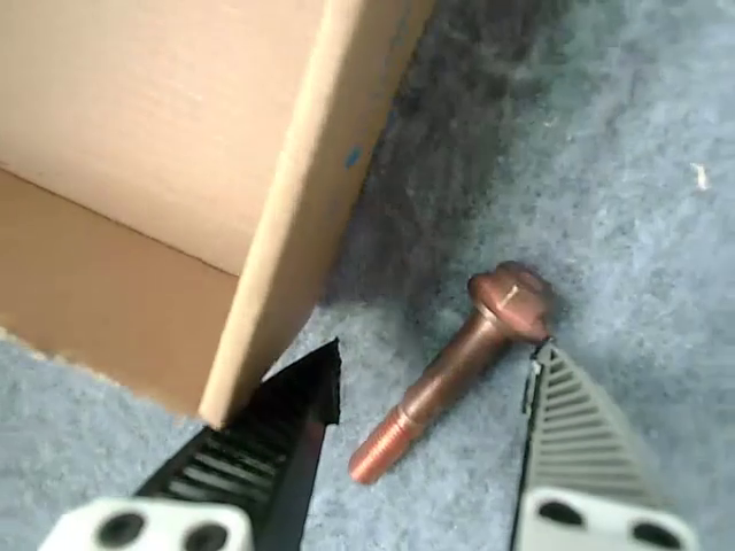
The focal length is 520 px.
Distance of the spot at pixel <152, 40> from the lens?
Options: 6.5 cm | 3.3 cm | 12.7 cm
12.7 cm
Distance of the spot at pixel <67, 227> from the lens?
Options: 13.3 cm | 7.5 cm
13.3 cm
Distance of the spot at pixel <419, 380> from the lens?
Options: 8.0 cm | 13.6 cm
13.6 cm
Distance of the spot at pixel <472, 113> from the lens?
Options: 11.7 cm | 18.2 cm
11.7 cm
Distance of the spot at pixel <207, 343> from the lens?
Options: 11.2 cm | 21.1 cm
11.2 cm
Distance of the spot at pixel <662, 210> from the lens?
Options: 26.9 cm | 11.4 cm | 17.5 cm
11.4 cm
